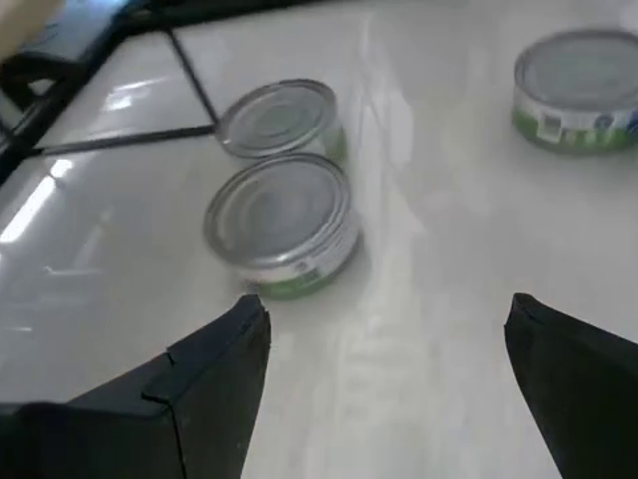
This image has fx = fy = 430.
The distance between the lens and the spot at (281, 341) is 9.0 in.
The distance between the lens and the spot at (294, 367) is 8.6 in.
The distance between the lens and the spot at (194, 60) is 18.6 in.
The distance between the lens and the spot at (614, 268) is 8.0 in.
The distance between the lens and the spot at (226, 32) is 19.6 in.
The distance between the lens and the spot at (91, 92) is 19.1 in.
